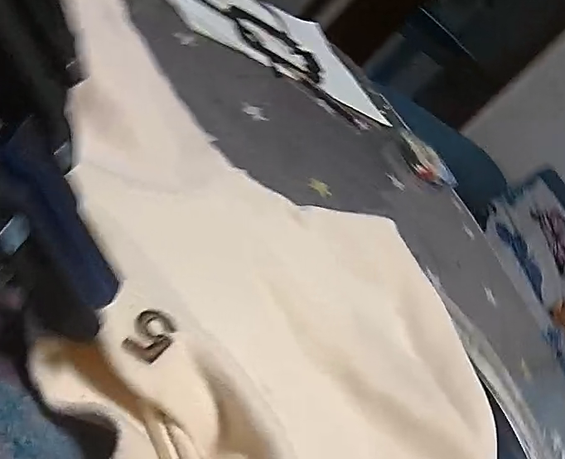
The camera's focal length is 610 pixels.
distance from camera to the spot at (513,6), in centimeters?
Approximately 391.1 centimeters.
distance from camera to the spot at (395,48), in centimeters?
Approximately 341.7 centimeters.
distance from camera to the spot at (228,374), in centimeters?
Approximately 19.8 centimeters.
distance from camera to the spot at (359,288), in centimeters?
Approximately 34.5 centimeters.
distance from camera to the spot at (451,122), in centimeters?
Approximately 249.0 centimeters.
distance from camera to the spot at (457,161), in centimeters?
Approximately 172.8 centimeters.
